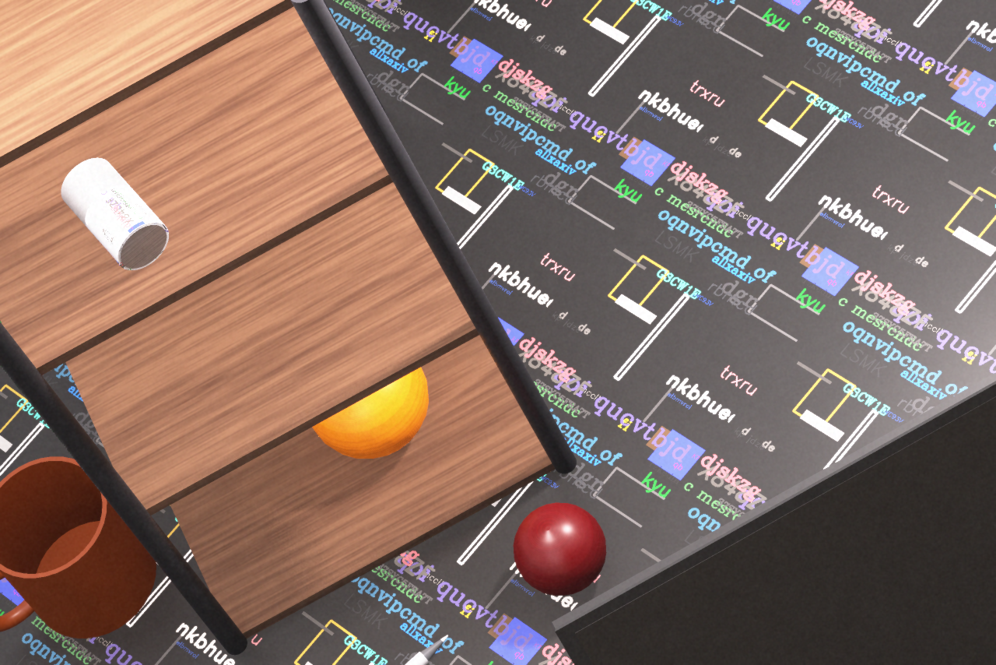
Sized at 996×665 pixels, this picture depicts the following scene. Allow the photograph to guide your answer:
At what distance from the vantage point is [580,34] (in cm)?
250.2

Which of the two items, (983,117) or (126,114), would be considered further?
(983,117)

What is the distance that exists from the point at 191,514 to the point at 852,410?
42.8cm

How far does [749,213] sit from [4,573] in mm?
524

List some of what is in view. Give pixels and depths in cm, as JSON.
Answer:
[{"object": "battery", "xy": [114, 213], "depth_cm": 204.6}]

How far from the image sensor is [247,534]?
2.370 meters

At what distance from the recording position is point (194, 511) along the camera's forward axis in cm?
238.9

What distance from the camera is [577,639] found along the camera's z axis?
6.720 ft

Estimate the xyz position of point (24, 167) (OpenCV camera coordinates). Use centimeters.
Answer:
(-26.9, -9.4, 212.2)

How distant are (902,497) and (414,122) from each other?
22.43 inches

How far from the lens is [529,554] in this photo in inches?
88.85

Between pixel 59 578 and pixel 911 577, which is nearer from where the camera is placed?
pixel 911 577

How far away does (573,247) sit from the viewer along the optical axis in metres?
2.419

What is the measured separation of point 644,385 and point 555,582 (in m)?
0.162

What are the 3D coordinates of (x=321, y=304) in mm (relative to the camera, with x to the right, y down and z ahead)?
(-105, -16, 2230)

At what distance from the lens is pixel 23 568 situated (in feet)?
7.825

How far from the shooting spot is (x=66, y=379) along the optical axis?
2478 millimetres
